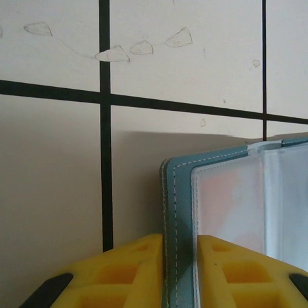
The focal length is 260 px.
If I wanted my jaws lined up with the open teal card holder near (x=255, y=197), how far would I slide sideways (cm)?
Answer:
4 centimetres to the right
Give the along-axis distance from the fingertip plane to the open teal card holder near (x=255, y=197). Give it in cm.
Answer:
3 centimetres
